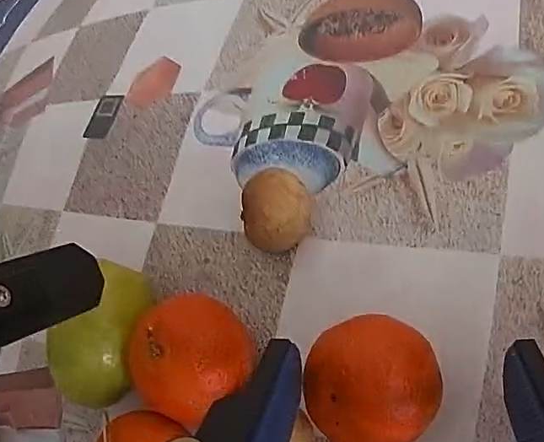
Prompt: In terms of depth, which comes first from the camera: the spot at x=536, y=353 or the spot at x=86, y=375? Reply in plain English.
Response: The spot at x=536, y=353 is the nearer one.

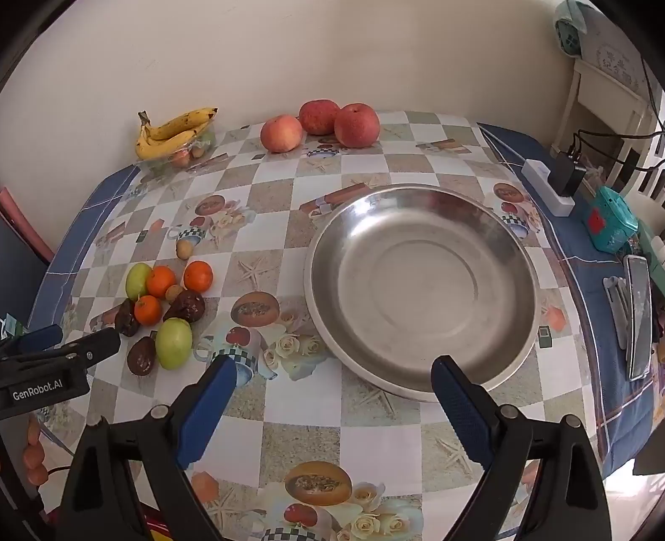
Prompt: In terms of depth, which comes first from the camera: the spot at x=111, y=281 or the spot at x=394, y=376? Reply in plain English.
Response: The spot at x=394, y=376 is the nearer one.

